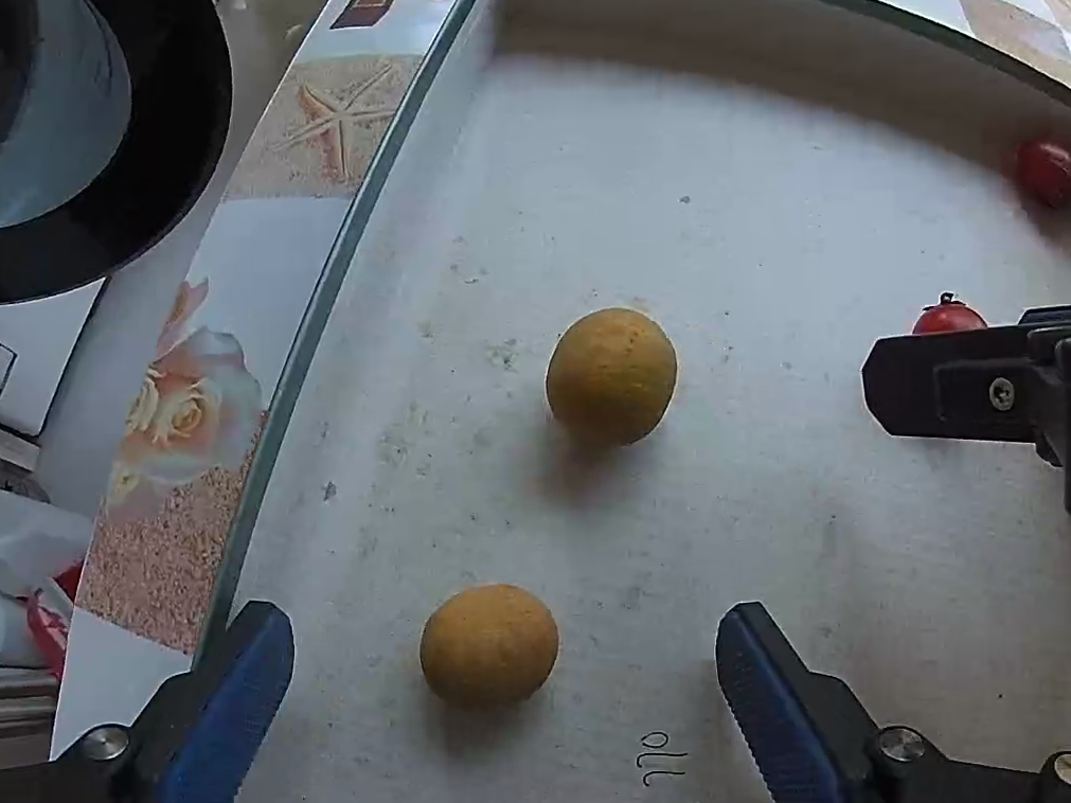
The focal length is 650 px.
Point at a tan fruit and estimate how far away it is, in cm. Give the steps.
Pixel: (487, 645)
Edge pixels: (420, 645), (557, 645)
Apparent size = 557 - 420 = 137 px
Real size ≈ 2.5 cm
Depth = focal length * real size / apparent size = 650 * 2.5 / 137 = 11.9 cm
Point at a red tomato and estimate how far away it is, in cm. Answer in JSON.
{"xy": [952, 310], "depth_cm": 12.6}
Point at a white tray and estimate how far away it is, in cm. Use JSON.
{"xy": [764, 162], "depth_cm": 16.2}
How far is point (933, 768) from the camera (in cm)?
6.3
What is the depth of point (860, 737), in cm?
7.3
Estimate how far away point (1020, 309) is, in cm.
14.3
